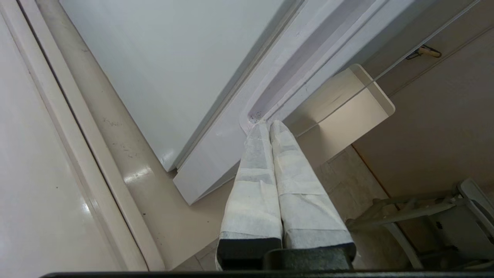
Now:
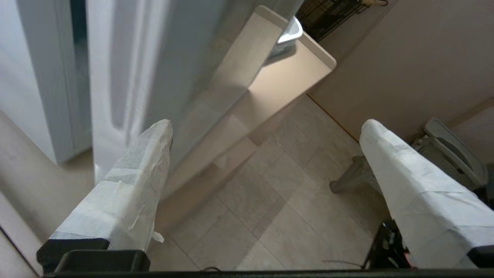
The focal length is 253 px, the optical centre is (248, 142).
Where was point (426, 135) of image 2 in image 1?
[460, 195]
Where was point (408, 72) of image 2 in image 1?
[448, 126]
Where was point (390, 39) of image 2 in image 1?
[436, 90]
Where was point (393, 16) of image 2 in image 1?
[443, 68]
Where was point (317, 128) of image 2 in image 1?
[342, 162]
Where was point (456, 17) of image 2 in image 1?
out of view
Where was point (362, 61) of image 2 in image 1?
[403, 106]
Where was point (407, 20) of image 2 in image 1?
[458, 76]
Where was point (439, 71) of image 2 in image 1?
[482, 132]
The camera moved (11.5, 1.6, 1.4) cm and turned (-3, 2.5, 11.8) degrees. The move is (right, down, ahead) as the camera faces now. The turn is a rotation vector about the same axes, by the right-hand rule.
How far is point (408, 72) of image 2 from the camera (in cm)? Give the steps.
In image 1: (448, 126)
Lens distortion: small
With the camera's turn undone = (448, 126) rotated by (3, -2.5, -11.8) degrees = (424, 75)
Parallax in x = 424 − 408 = 16 px
Pixels from centre = 424 − 248 = 176 px
Depth = (focal length × move right − pixels from centre × move ahead) / parallax = (253 × 11.5 − 176 × 1.4) / 16 = (2909.5 − 246.4) / 16 = 2663.1 / 16 = 166.4 cm
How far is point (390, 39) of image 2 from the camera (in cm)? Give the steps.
In image 1: (436, 90)
Lens distortion: small
With the camera's turn undone = (436, 90) rotated by (3, -2.5, -11.8) degrees = (407, 42)
Parallax in x = 407 − 390 = 17 px
Pixels from centre = 407 − 248 = 159 px
Depth = (focal length × move right − pixels from centre × move ahead) / parallax = (253 × 11.5 − 159 × 1.4) / 17 = (2909.5 − 222.6) / 17 = 2686.9 / 17 = 158.1 cm
